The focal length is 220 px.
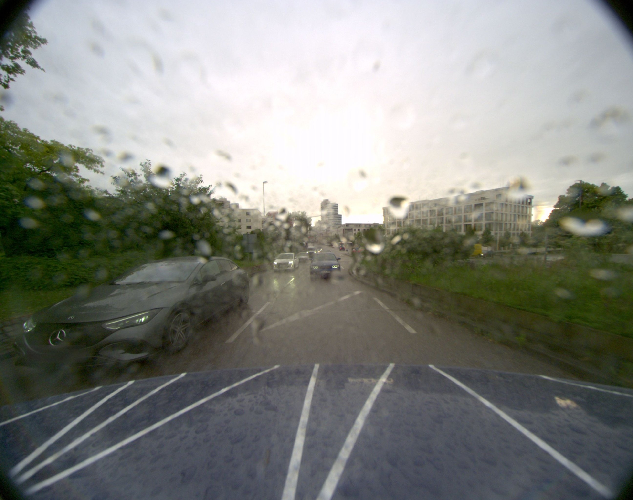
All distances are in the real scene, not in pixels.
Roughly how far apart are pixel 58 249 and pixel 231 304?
20.6 feet

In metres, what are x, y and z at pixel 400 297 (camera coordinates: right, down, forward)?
(2.35, 1.26, 6.28)

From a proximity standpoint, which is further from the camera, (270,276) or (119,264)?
(270,276)

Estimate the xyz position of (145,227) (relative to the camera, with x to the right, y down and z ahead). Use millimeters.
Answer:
(-7708, -1099, 9961)

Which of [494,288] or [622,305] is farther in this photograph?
[494,288]

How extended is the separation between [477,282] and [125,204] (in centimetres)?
1257

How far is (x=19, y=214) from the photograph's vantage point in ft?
18.9

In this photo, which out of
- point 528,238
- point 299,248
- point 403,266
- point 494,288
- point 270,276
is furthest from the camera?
point 528,238

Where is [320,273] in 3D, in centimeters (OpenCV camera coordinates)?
(12, 116, 1247)

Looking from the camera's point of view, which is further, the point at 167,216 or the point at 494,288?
the point at 167,216

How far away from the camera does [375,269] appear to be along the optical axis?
32.5ft

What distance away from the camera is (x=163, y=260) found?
398 inches

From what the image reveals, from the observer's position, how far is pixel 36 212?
6.77 metres

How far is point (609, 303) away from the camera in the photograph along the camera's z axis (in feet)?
11.3

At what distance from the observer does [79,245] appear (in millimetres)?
7410

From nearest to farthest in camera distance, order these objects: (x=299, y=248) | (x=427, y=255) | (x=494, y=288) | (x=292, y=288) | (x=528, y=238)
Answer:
(x=494, y=288)
(x=427, y=255)
(x=292, y=288)
(x=299, y=248)
(x=528, y=238)

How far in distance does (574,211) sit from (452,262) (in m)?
38.7

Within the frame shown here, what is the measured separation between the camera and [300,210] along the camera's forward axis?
1927 inches

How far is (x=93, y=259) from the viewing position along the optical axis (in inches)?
309

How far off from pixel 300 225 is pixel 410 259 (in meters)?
36.9

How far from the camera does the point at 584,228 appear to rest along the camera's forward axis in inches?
678

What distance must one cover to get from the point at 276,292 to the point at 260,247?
15.0m

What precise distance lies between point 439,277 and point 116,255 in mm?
12502
